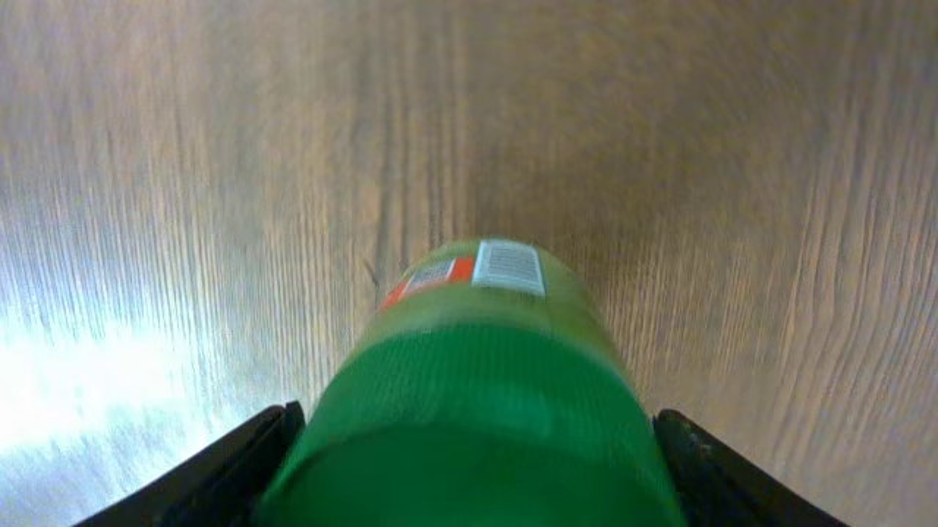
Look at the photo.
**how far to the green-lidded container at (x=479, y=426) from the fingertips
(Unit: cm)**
approx 2.8 cm

